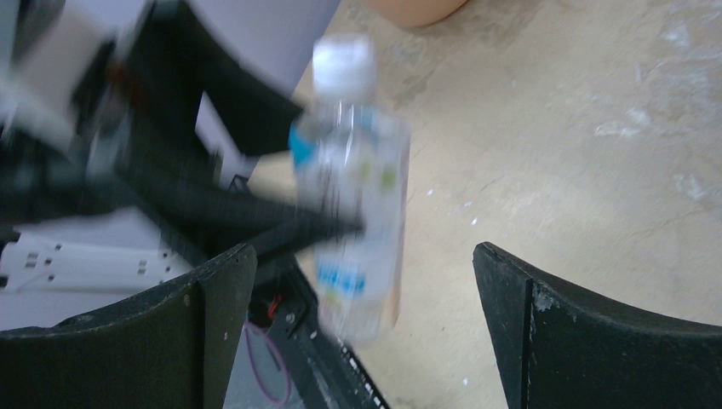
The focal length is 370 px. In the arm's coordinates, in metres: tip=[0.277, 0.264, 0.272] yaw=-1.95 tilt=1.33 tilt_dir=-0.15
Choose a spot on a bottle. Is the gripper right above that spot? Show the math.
Bottle: at (349, 140)
Where the gripper would land: (564, 296)
Offset right in the picture ~ -0.010 m
Offset up in the picture ~ 0.054 m
Picture right, in the arm's axes = (cos(yaw), sin(yaw)) = (cos(-1.95), sin(-1.95)) = (-0.370, -0.929)
Picture up, in the arm's axes = (-sin(yaw), cos(yaw)) = (0.929, -0.370)
Move = offset right * picture right + offset up * picture up = -0.010 * (-0.370, -0.929) + 0.054 * (0.929, -0.370) = (0.054, -0.011) m
Target = tip + move = (0.277, 0.264) + (0.054, -0.011) = (0.331, 0.253) m
Length of the move = sqrt(0.054**2 + (-0.011)**2) = 0.055 m
Lined up (within 0.02 m)? 0.055 >= 0.02, so no
